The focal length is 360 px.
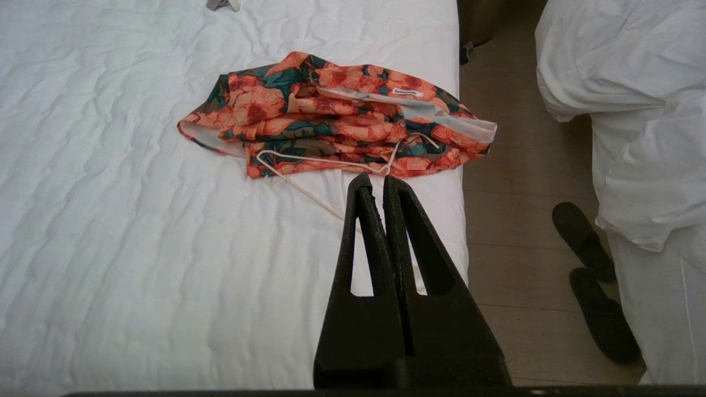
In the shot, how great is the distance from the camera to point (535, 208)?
1.245m

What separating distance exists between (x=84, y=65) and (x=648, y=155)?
121.4cm

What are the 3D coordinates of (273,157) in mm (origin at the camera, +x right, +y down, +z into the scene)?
(-143, -74, 628)

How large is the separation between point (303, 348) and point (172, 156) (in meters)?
0.420

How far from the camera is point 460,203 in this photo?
639 mm

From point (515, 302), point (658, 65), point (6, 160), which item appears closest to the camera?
point (6, 160)

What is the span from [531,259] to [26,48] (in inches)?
57.83

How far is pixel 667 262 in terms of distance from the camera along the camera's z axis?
702 millimetres

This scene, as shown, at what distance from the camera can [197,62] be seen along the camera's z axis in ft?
2.546

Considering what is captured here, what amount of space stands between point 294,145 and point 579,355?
3.386 ft

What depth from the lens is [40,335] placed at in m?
0.516

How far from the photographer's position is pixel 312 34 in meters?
0.811

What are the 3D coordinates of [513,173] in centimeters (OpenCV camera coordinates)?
(58.2, -9.4, 130.7)

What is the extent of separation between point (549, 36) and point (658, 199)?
1.905 ft

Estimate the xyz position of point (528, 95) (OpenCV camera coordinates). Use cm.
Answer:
(72.3, -43.2, 147.4)

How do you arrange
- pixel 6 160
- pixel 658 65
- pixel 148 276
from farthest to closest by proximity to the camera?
1. pixel 658 65
2. pixel 6 160
3. pixel 148 276

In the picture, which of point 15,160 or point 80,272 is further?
point 15,160

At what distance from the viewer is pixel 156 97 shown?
0.727m

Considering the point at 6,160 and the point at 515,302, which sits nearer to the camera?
the point at 6,160

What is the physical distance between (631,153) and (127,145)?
1.031m

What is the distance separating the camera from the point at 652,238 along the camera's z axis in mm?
709

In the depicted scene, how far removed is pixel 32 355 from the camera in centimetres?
50.7

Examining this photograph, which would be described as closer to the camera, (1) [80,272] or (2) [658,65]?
(1) [80,272]
